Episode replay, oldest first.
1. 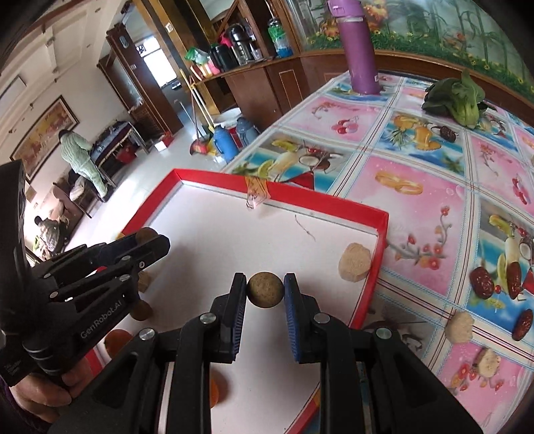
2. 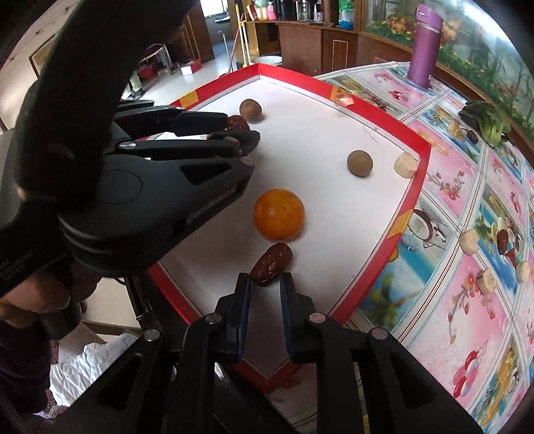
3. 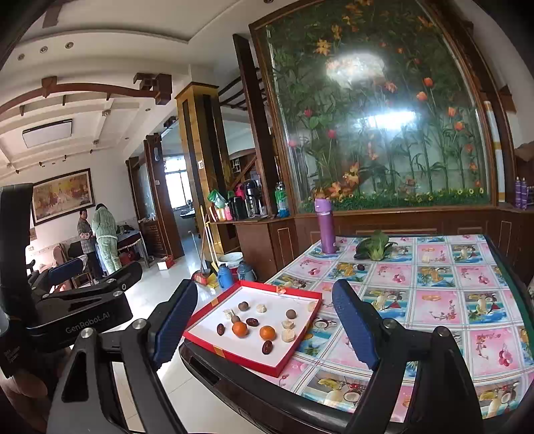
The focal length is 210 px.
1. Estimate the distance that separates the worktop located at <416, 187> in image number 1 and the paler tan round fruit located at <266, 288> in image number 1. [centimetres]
18.0
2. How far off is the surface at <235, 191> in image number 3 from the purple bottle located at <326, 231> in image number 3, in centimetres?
180.3
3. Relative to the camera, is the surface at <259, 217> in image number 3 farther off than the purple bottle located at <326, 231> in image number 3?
yes
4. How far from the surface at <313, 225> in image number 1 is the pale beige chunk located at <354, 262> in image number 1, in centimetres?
5.3
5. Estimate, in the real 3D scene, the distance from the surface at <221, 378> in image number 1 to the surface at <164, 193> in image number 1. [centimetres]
23.2
